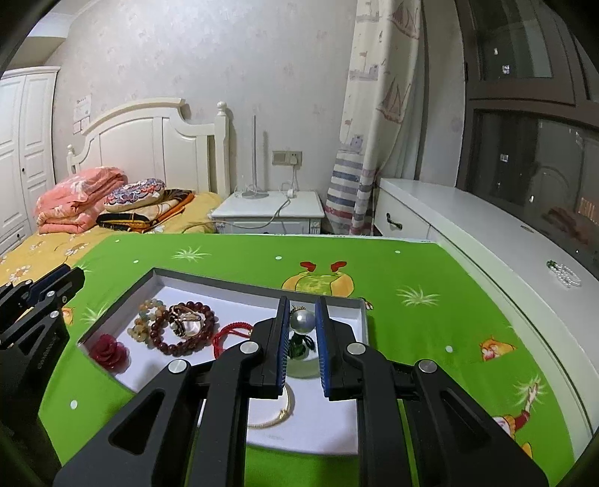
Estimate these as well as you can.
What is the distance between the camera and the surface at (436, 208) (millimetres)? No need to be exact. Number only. 496
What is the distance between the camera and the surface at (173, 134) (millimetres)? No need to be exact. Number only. 1149
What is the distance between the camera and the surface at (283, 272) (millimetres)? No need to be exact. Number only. 351
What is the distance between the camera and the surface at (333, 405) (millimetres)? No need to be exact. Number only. 166
